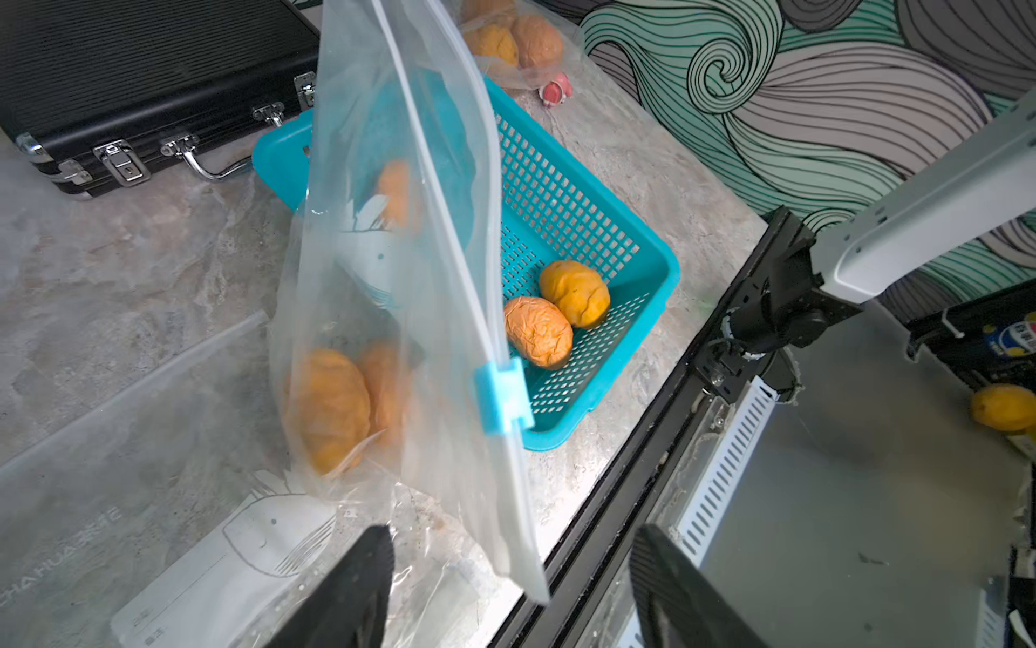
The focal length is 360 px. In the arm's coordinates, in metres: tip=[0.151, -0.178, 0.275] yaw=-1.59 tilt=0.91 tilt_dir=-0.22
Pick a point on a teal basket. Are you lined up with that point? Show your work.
Teal basket: at (566, 219)
Spot straight below the gripper: (437, 513)
Error right in the picture ≈ 0.126 m
Error up in the picture ≈ 0.299 m
Picture right, in the arm's axes = (cos(yaw), sin(yaw)) = (cos(-1.59), sin(-1.59)) = (-0.019, -1.000)
Picture up, in the arm's axes = (-sin(yaw), cos(yaw)) = (1.000, -0.019)
Move = error right × picture right + error up × picture up = 0.126 × (-0.019, -1.000) + 0.299 × (1.000, -0.019) = (0.297, -0.132) m
New position = tip + move = (0.151, -0.178) + (0.297, -0.132) = (0.448, -0.310) m
Distance to move = √(0.297² + (-0.132)²) = 0.325 m
Lined up (within 0.02 m)? 0.325 ≥ 0.02, so no
